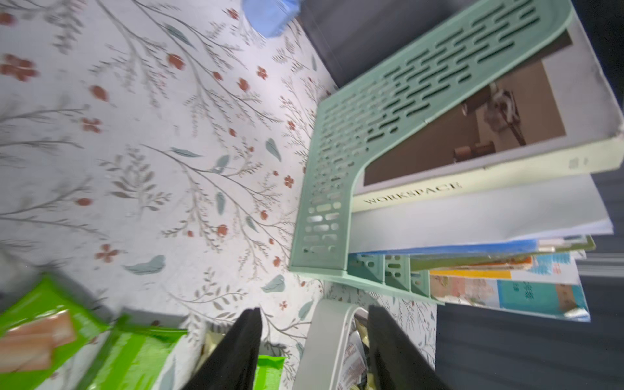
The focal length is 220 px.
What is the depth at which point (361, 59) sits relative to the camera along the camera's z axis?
415mm

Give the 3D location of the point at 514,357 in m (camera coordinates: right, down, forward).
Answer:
(0.495, 0.370, 0.529)

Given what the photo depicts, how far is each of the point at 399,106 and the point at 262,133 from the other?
0.167 metres

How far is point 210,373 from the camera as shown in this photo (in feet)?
0.198

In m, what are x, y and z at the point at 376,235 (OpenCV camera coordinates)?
(0.076, 0.044, 0.254)

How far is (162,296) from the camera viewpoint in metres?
0.182

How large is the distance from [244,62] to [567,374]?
84.3 cm

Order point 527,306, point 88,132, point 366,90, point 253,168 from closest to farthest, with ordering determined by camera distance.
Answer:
point 88,132 → point 253,168 → point 366,90 → point 527,306

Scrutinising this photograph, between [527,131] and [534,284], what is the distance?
29.6cm

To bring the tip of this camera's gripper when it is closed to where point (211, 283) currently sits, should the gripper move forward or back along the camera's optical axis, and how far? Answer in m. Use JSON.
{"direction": "forward", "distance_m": 0.115}

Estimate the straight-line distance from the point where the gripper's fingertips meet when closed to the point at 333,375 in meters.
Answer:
0.194

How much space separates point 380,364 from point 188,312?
0.180m

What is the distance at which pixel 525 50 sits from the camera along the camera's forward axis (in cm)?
17.1

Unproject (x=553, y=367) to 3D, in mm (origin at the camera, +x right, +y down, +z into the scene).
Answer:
(540, 360, 485)

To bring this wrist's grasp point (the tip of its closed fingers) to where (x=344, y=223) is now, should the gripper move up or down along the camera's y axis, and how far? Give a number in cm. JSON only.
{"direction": "up", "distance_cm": 2.1}

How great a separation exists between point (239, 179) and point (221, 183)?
2.1 cm

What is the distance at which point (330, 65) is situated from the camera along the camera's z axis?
1.433 feet

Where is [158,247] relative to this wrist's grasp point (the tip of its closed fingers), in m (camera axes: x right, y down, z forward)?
(-0.130, -0.009, 0.090)

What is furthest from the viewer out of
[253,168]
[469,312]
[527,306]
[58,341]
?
[469,312]

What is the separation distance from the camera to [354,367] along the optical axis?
0.281 m

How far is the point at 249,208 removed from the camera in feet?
0.828

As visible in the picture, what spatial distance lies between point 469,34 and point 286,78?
0.225m

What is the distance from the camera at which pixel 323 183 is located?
11.42 inches

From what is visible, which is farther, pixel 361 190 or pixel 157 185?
pixel 361 190

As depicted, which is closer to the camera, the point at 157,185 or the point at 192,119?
the point at 157,185

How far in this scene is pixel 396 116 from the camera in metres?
0.242

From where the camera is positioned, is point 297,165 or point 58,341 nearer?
point 58,341
